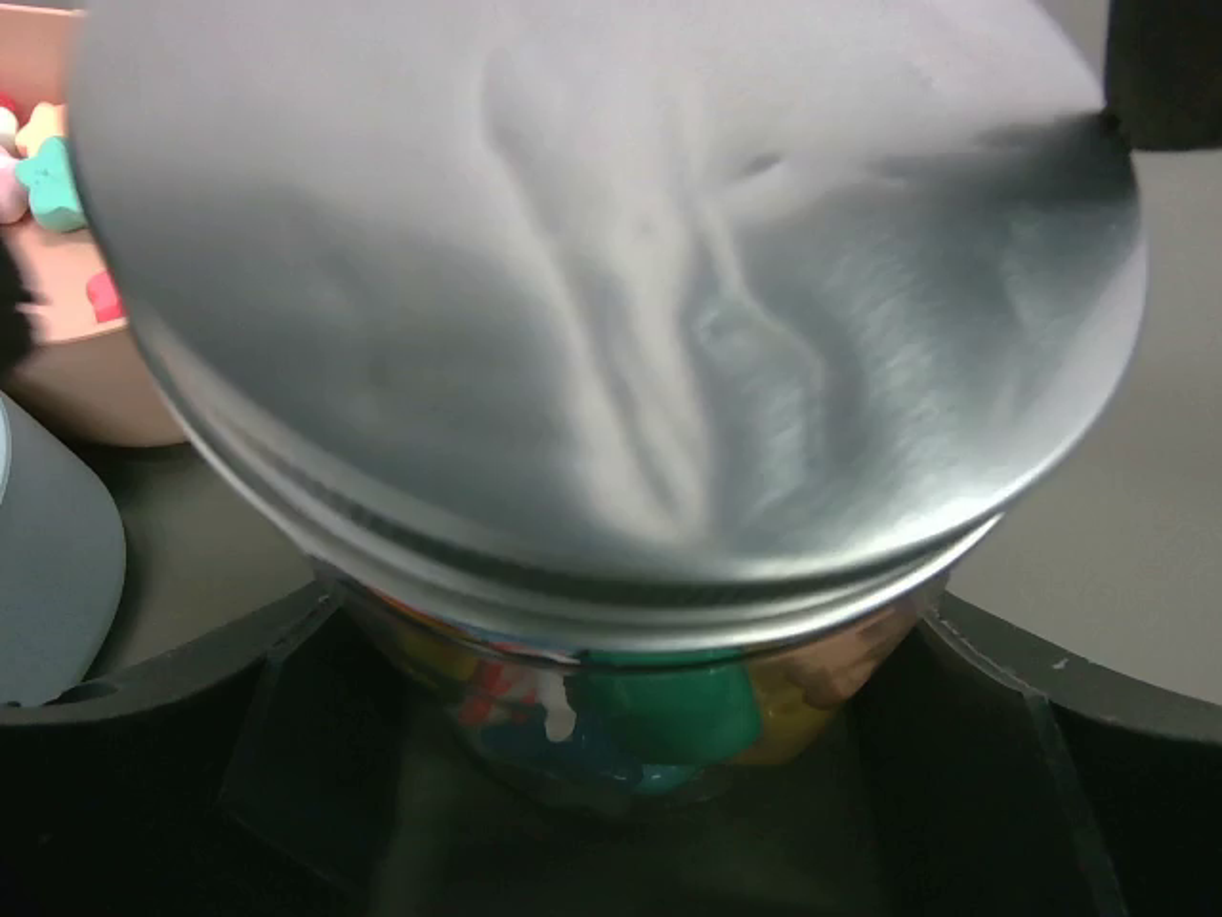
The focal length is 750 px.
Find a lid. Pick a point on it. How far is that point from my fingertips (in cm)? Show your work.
Where the fingertips would meet: pixel (625, 556), depth ≈ 14.9 cm
Lid: pixel (728, 295), depth ≈ 6.5 cm
Ahead = object depth − fingertip depth = 6.5 − 14.9 = -8.4 cm
Right of the fingertips ≈ 0.8 cm
Down from the fingertips ≈ -3.3 cm
Straight-line distance = √(ahead² + right² + down²) = √((-8.4)² + 0.8² + (-3.3)²) = 9.1 cm
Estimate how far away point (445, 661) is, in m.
0.080
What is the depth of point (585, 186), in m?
0.070
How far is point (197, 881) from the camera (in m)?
0.071
